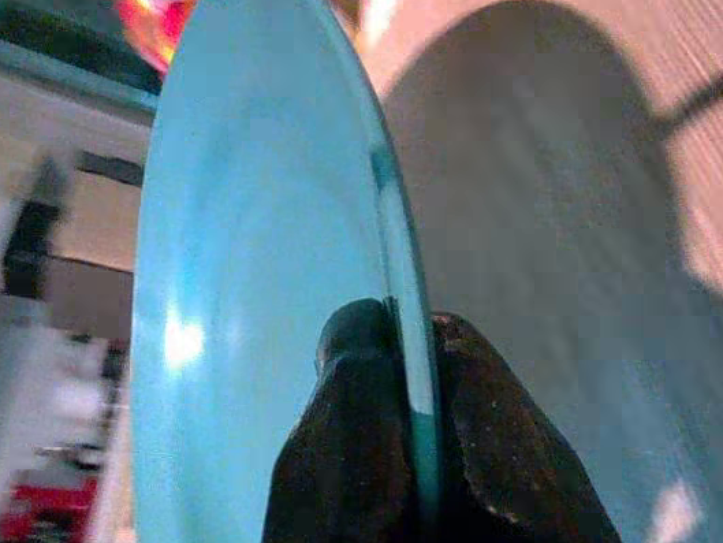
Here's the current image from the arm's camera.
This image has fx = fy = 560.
[INFO] the spot at pixel (x=194, y=199) depth: 0.217 m
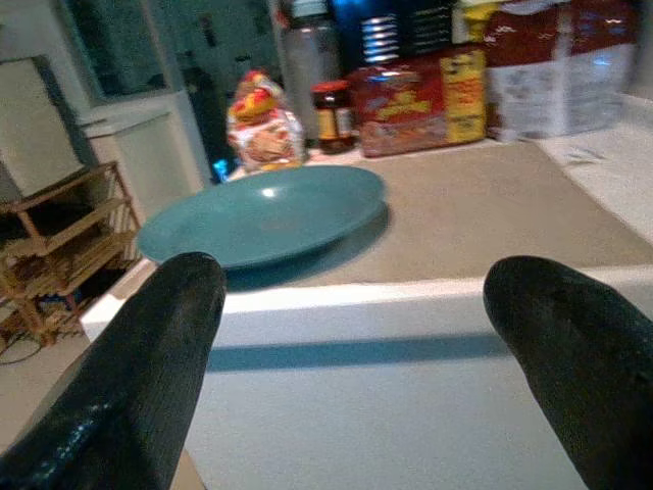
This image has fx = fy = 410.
[INFO] the spot at pixel (x=520, y=339) depth: 0.089 m
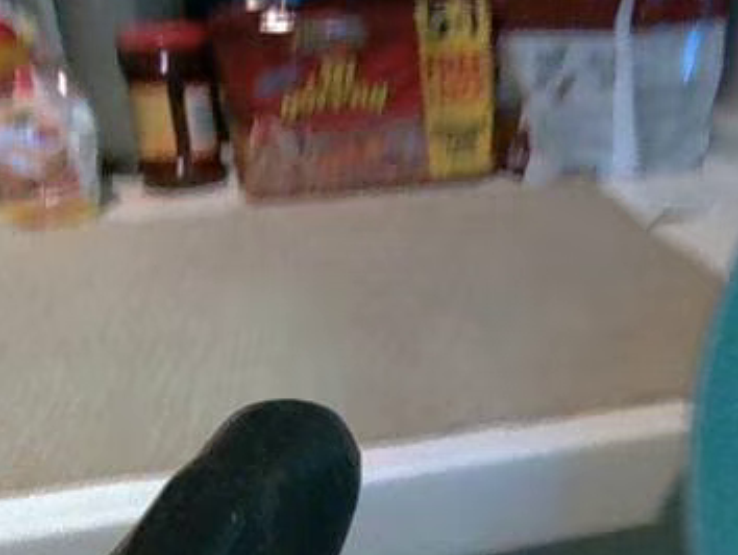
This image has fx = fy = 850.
[INFO] the spot at pixel (x=399, y=261) depth: 0.434 m
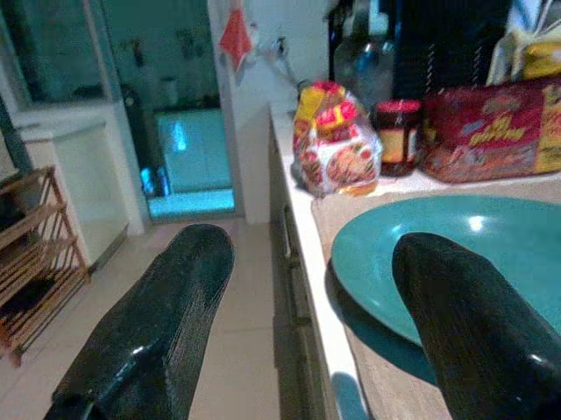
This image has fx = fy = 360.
[INFO] the spot at pixel (x=424, y=345) depth: 0.089 m
